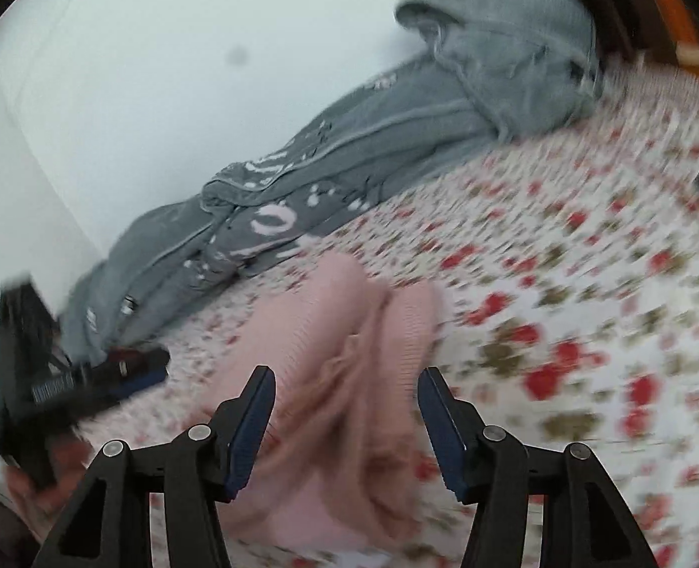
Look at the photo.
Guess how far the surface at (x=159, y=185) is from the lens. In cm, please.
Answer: ~93.0 cm
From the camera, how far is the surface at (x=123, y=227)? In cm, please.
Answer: ~103.4 cm
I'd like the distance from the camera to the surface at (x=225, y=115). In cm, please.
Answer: ~79.4 cm
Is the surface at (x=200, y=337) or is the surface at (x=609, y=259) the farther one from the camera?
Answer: the surface at (x=200, y=337)
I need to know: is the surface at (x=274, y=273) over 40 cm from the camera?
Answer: yes
